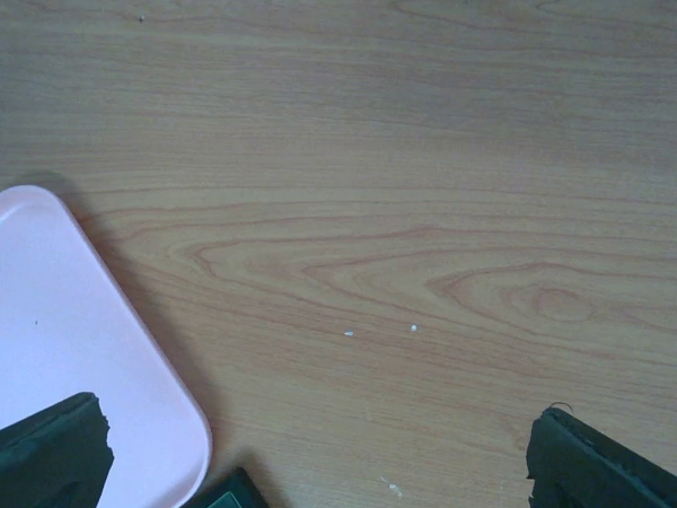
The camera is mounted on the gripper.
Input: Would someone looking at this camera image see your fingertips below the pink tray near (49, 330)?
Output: yes
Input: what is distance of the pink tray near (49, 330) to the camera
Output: 10.6 inches
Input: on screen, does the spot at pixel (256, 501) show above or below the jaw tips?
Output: below
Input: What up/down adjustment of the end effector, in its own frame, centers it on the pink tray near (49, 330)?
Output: down by 3.1 inches
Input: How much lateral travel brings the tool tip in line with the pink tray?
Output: left by 6.6 inches
